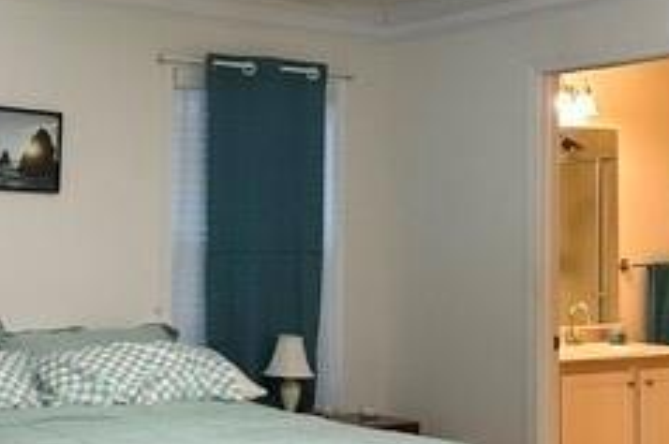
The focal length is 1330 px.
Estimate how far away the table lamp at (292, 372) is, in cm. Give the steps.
Endpoints: (303, 337), (279, 403)
Actual size ≈ 28.7 cm
Size in the image = √((303 − 279)² + (403 − 337)²) = 70 px
Depth = focal length × actual size ÷ size in the image = 1330 × 28.7 ÷ 70 = 545.3 cm
